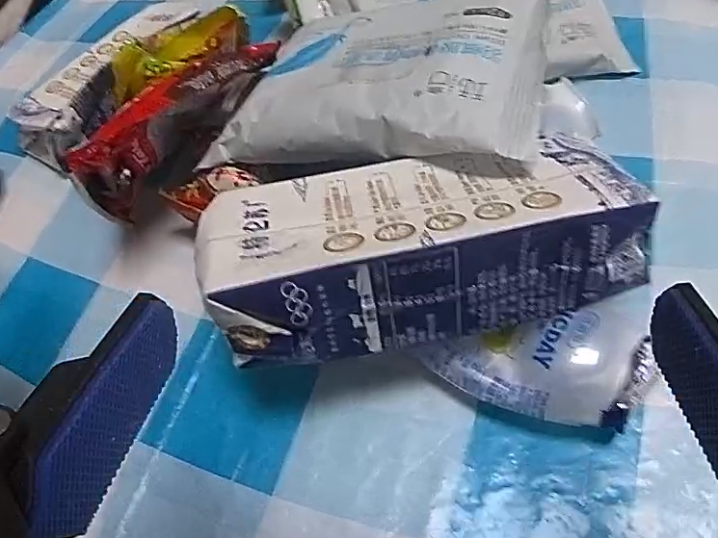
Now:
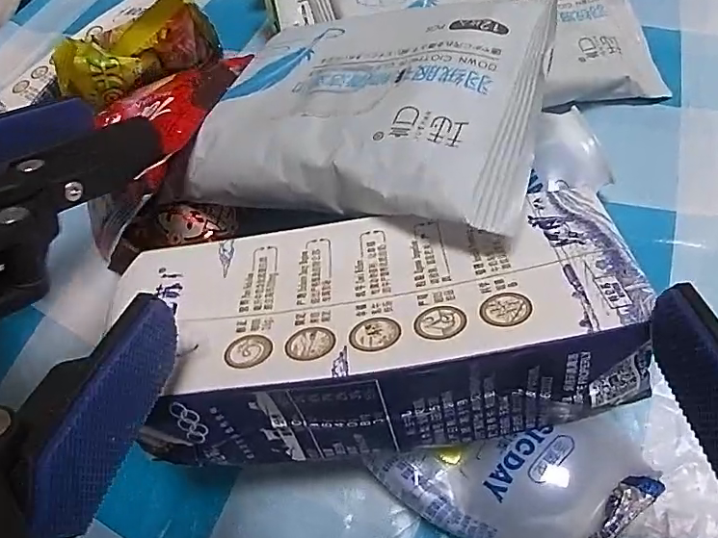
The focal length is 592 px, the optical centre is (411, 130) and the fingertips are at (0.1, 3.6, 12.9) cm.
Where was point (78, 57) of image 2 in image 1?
[136, 55]
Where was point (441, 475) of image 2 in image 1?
[494, 362]
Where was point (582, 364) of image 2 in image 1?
[602, 235]
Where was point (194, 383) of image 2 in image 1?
[302, 265]
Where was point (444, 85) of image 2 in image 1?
[466, 55]
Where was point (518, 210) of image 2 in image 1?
[533, 146]
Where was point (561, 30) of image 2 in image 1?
[550, 16]
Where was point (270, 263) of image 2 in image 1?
[341, 190]
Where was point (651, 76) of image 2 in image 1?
[621, 55]
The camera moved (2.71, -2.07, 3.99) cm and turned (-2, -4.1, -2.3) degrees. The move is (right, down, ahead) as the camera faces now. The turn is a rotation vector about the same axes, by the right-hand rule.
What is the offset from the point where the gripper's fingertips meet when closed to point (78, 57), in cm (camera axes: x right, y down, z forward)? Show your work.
Match in image 1: (136, 55)
Lens distortion: too large to triangulate
Depth by eye: about 21.8 cm
Right of the camera: about -13.9 cm
Down from the camera: about -3.0 cm
Offset = (right, down, depth) - fingertips = (-13.9, -3.0, 21.8) - (0.1, 3.6, 12.9) = (-14.0, -6.6, 8.9) cm
Between the fingers? no
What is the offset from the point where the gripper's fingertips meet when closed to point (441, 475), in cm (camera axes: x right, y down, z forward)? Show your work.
Match in image 1: (494, 362)
Lens distortion: too large to triangulate
Depth by eye: about 13.1 cm
Right of the camera: about 0.8 cm
Down from the camera: about 8.8 cm
Offset = (right, down, depth) - fingertips = (0.8, 8.8, 13.1) - (0.1, 3.6, 12.9) = (0.7, 5.2, 0.2) cm
Between the fingers? no
